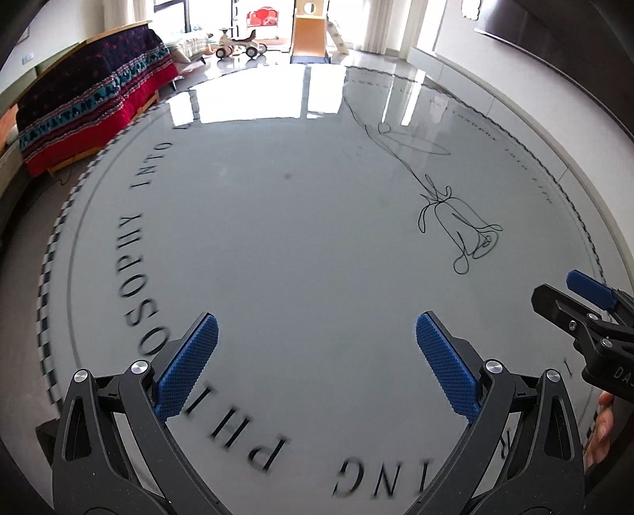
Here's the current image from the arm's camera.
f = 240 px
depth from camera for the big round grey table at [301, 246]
about 160 millimeters
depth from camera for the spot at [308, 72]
about 381 millimeters
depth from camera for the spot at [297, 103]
about 286 millimeters
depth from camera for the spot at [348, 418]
about 105 millimeters
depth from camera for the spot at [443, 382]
about 78 millimeters
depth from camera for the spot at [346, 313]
about 137 millimeters
